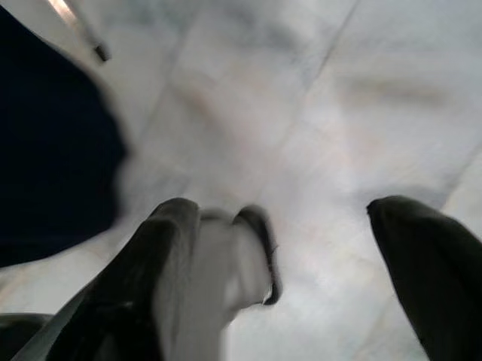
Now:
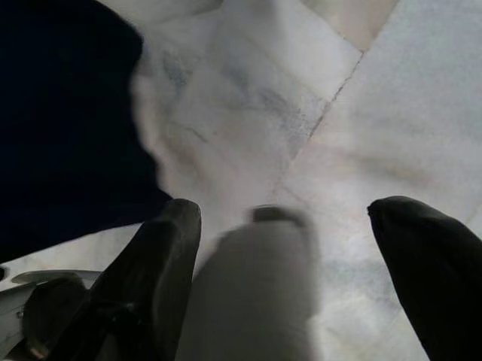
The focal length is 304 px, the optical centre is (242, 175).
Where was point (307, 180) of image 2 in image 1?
[325, 111]
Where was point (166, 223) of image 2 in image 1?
on the gripper
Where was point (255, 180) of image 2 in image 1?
[273, 117]
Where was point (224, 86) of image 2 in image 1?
[230, 25]
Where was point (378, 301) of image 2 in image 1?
hidden
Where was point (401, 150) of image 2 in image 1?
[413, 71]
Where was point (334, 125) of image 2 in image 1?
[346, 53]
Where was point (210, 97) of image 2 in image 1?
[216, 38]
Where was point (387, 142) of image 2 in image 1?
[399, 64]
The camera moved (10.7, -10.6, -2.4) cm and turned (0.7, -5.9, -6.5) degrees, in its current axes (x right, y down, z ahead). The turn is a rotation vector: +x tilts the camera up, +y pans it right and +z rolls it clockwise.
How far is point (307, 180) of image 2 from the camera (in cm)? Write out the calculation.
Match in image 1: (325, 111)
Lens distortion: small
With the camera's turn undone = (325, 111) rotated by (-0.7, 5.9, 6.5) degrees = (366, 125)
Shift in x = 366 − 307 = 59 px
Pixels from centre = 366 − 242 = 124 px
Depth = (focal length × move right − pixels from centre × move ahead) / shift = (304 × 10.7 − 124 × (-2.4)) / 59 = (3252.8 − (-297.6)) / 59 = 3550.4 / 59 = 60.2 cm
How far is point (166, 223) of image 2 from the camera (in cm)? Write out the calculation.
Match in image 1: it moves with the camera, so can't triangulate
Depth ≈ 7.7 cm
